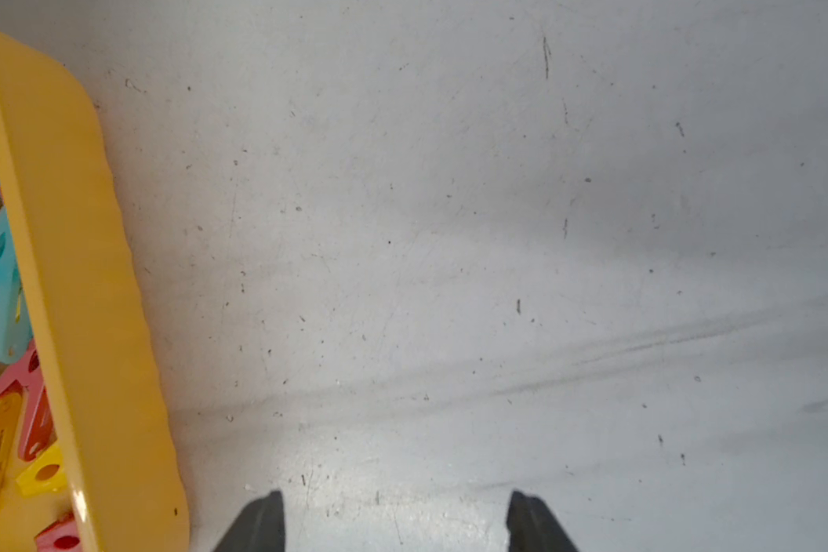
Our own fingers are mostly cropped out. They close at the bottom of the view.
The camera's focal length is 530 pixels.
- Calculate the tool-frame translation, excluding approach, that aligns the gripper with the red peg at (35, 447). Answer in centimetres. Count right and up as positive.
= [-15.3, -8.7]
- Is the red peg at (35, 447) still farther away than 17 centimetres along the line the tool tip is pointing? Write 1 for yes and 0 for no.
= 0
